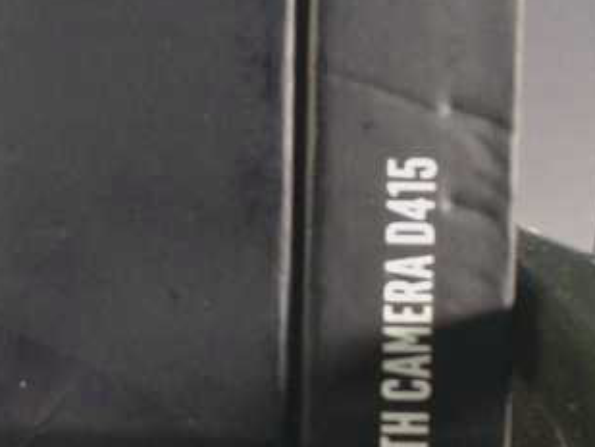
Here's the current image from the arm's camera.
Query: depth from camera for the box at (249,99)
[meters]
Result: 0.121 meters.
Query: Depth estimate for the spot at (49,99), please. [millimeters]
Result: 120 millimeters.
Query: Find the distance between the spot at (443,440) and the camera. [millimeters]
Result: 128 millimeters.
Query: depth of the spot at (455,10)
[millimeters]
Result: 122 millimeters.
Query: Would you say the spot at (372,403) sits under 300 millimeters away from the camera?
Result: Yes.
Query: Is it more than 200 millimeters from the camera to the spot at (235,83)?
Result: No.
